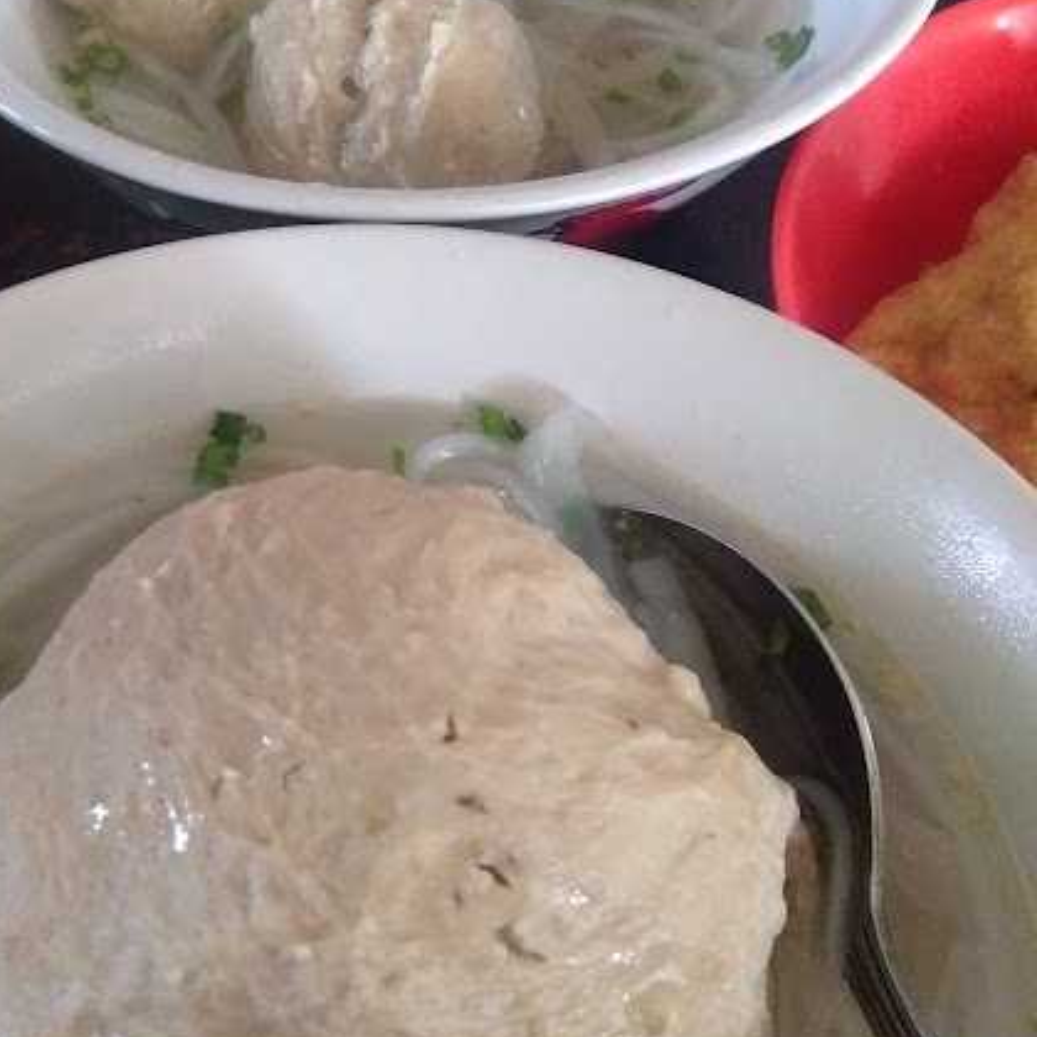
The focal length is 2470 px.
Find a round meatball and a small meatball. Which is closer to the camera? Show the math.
Round meatball: at (351, 914), depth ≈ 28.8 cm
Small meatball: at (391, 82), depth ≈ 41.5 cm
Comparison: 28.8 < 41.5
Answer: round meatball
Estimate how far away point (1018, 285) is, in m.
0.423
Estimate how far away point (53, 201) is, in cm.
46.4
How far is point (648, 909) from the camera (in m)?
0.298
